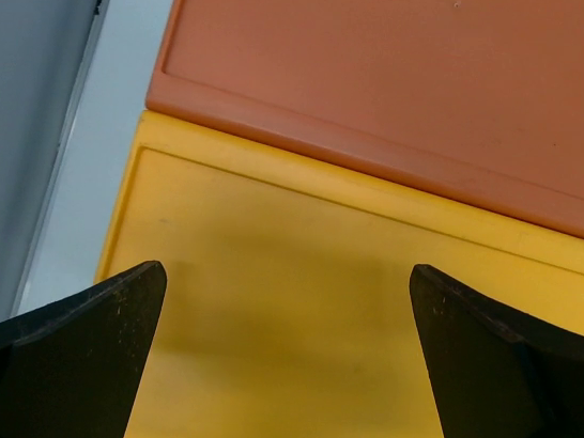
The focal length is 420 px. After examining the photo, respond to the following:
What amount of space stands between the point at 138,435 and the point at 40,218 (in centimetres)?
32.9

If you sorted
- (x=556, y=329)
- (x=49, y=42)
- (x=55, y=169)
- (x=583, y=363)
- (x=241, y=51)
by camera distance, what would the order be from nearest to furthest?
1. (x=583, y=363)
2. (x=556, y=329)
3. (x=241, y=51)
4. (x=49, y=42)
5. (x=55, y=169)

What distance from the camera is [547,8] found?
7.10 inches

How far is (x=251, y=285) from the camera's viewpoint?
17.7 centimetres

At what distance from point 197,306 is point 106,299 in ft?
0.230

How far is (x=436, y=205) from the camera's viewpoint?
0.178 m

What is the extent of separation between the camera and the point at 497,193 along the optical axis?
17.9 cm

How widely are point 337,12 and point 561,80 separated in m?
0.104

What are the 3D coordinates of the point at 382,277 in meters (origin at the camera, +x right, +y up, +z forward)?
(0.039, -0.025, 0.179)

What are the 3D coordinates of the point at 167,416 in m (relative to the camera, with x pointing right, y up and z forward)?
(-0.052, -0.083, 0.175)

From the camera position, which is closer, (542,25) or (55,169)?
(542,25)

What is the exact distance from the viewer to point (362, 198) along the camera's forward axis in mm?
176

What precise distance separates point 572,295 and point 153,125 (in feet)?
0.647

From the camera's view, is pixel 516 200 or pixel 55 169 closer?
pixel 516 200

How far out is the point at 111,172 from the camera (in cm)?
40.1

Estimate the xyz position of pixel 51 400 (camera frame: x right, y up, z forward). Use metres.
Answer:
(-0.049, -0.037, 0.085)

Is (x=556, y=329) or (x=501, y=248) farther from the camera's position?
(x=501, y=248)

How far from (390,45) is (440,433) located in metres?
0.171

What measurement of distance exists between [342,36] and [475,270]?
116 mm

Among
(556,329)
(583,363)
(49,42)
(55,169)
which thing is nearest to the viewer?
(583,363)

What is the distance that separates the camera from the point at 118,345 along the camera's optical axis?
0.375ft

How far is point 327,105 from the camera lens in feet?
0.576

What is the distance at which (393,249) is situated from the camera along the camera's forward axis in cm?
18.0
